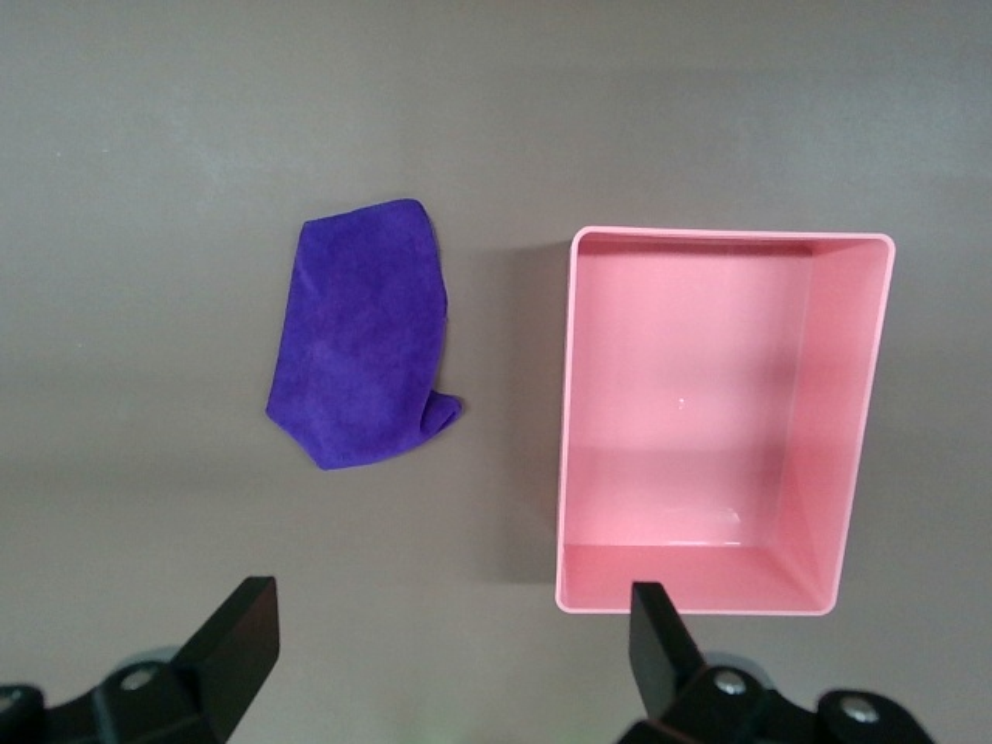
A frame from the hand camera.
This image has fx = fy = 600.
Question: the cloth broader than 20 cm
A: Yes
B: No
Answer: B

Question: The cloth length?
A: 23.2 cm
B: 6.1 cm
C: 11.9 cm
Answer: A

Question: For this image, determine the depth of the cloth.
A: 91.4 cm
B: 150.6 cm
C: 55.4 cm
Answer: C

